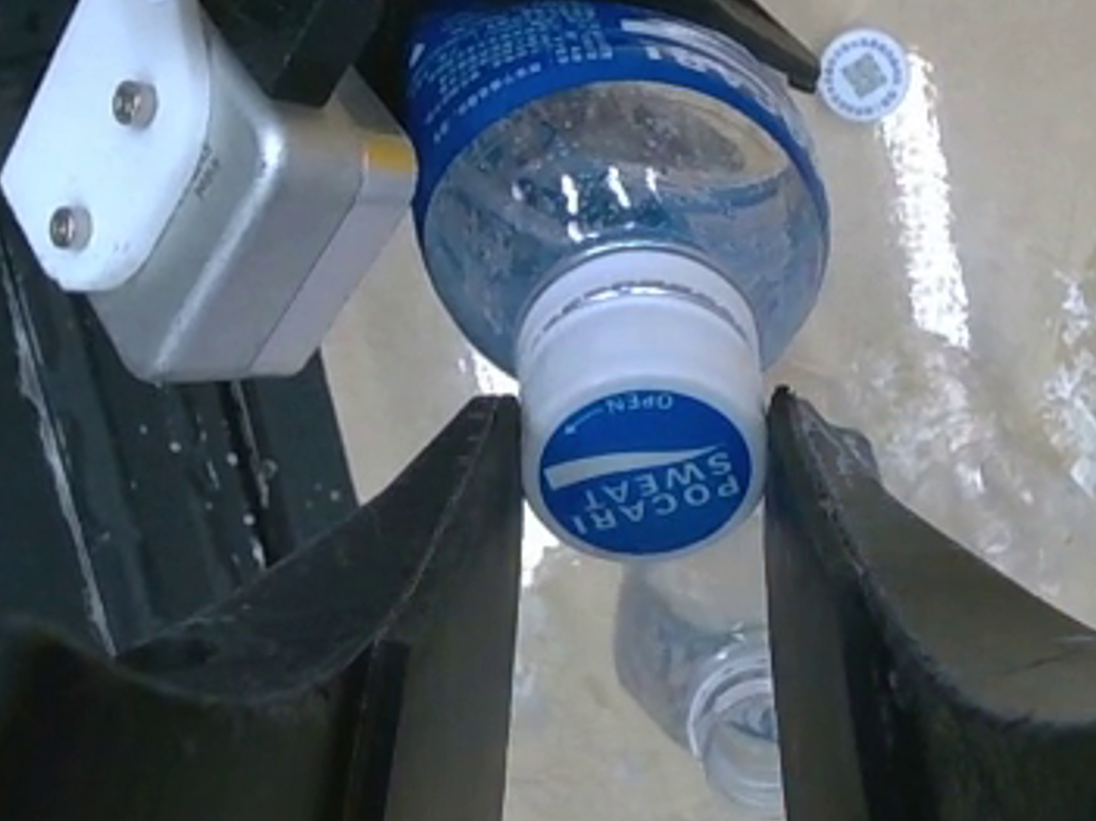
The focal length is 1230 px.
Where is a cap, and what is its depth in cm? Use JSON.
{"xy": [641, 354], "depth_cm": 13.7}
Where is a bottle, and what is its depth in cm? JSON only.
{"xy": [619, 201], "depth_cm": 16.6}
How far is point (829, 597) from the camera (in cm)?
8.4
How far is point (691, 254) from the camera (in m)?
0.15
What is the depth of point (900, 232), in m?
0.40
